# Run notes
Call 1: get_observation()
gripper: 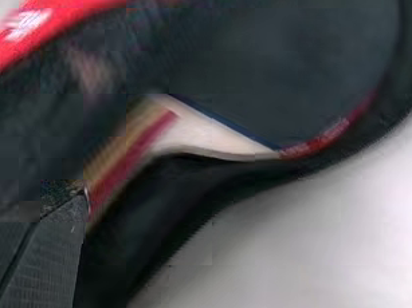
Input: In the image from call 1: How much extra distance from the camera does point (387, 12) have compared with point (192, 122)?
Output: 1.7 inches
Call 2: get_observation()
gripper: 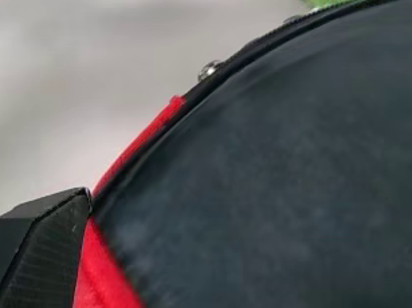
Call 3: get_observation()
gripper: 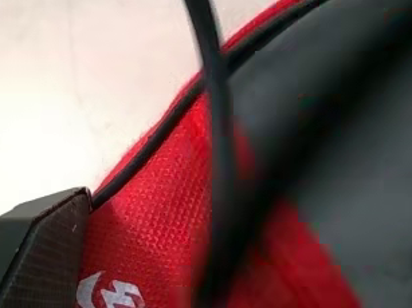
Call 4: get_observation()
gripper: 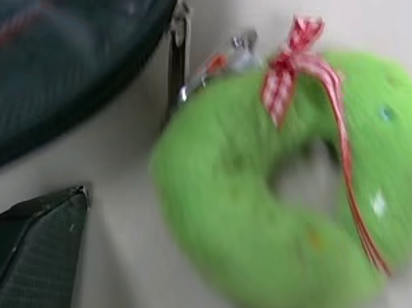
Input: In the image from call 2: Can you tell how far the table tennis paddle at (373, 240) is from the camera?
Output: 5.7 inches
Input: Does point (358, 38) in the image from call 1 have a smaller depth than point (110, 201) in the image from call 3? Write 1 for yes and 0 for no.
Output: 0
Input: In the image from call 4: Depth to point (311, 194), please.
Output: 4.1 inches
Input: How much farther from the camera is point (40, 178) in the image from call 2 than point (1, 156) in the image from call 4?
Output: 5.6 inches
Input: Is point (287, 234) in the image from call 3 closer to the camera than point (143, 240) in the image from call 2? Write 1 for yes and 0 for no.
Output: 1
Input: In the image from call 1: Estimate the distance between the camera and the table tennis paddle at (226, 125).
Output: 9.0 inches
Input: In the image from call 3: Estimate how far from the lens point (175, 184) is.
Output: 4.1 inches
